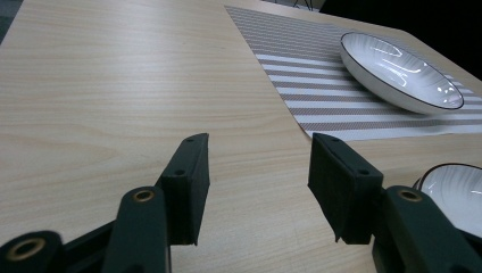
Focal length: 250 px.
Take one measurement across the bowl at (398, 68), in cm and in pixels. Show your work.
Physical size ≈ 16.8 cm
Edges: (340, 48), (459, 108)
Size in the image = √((459 − 340)² + (108 − 48)²) = 133 px
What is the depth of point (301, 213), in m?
0.172
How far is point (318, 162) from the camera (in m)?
0.093
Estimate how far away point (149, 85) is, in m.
0.218
